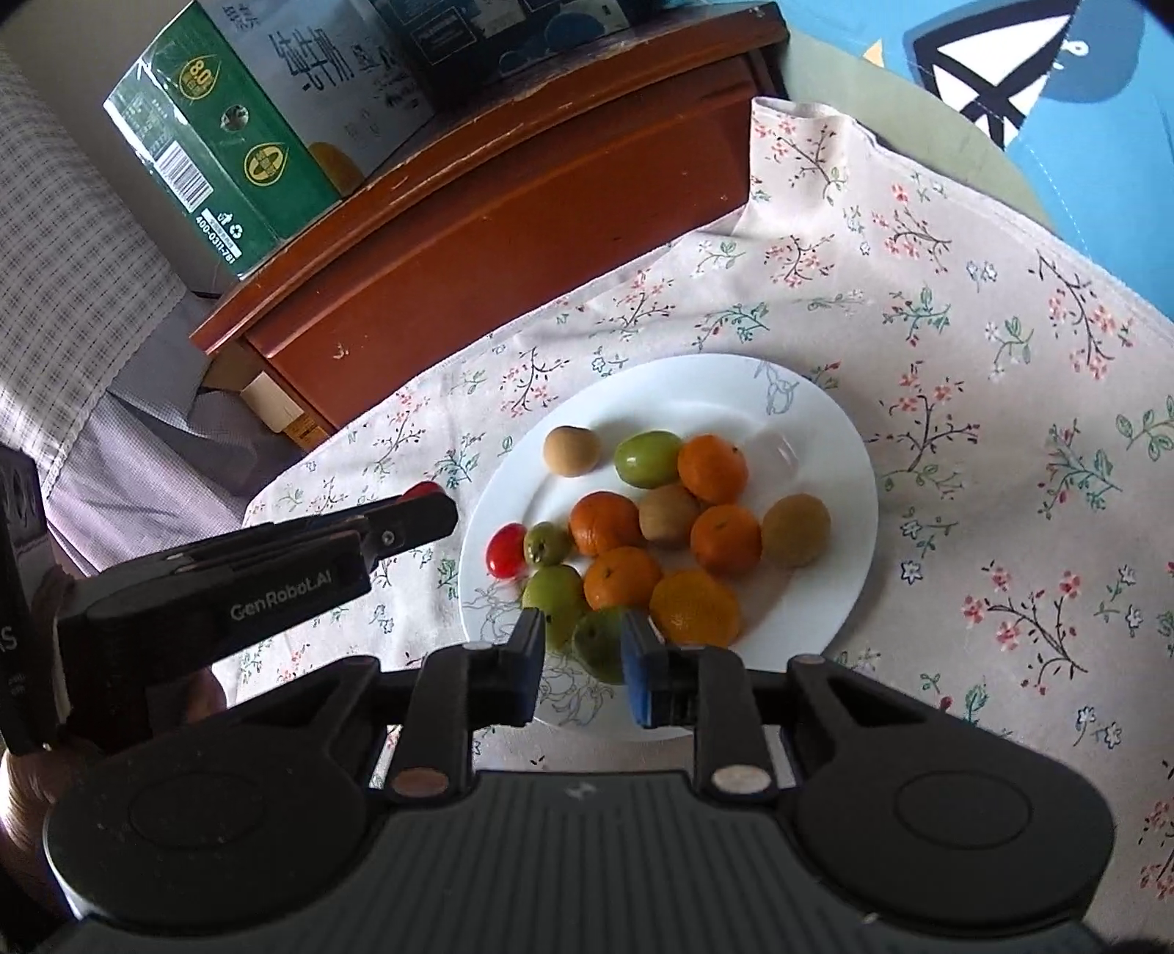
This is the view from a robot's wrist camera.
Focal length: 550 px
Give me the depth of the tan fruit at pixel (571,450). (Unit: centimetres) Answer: The camera is 28cm from the tan fruit at pixel (571,450).
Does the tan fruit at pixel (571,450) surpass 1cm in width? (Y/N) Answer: Y.
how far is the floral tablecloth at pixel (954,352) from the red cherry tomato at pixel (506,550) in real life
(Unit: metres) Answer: My estimate is 0.25m.
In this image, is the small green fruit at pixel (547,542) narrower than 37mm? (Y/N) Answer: Y.
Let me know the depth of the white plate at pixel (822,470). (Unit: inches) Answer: Estimated at 9in.
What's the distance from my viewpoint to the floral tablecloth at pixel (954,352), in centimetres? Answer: About 23cm.
